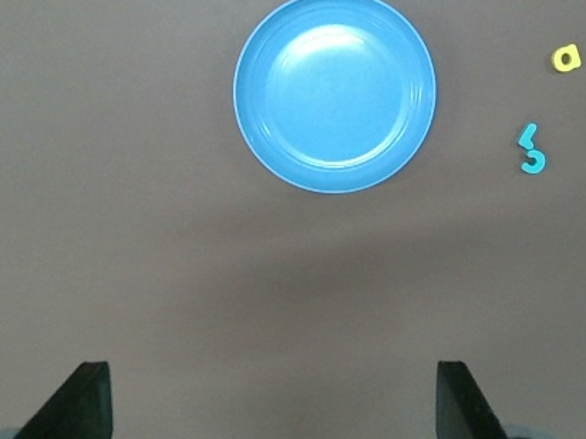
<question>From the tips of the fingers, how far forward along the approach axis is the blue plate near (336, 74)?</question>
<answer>Around 39.9cm forward.</answer>
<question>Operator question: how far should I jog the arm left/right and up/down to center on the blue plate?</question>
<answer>Adjust 3.6cm to the right and 11.8cm up.</answer>
